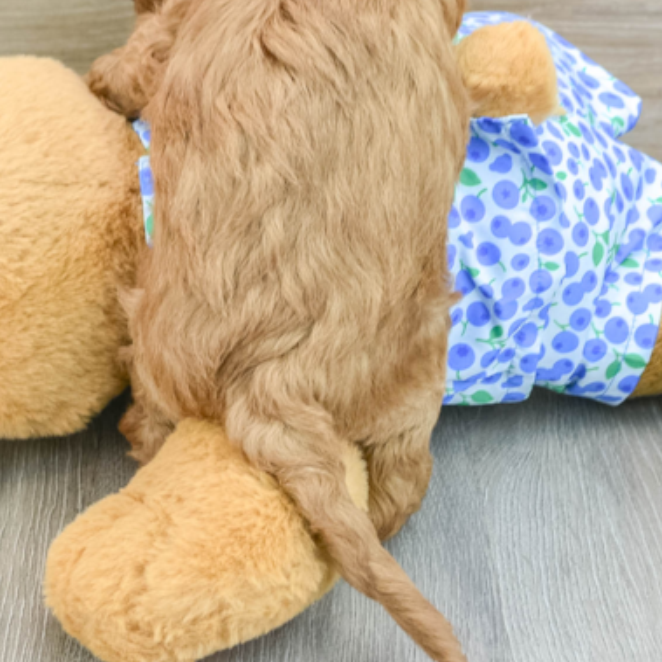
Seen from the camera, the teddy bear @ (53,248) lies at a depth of 0.576 metres.
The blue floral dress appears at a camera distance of 0.601 metres.
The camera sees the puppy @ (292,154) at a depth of 0.515 metres.
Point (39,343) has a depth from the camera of 0.578 metres.
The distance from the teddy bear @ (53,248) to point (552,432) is 0.239 metres.
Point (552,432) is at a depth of 0.664 metres.
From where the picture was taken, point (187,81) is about 0.527 metres away.
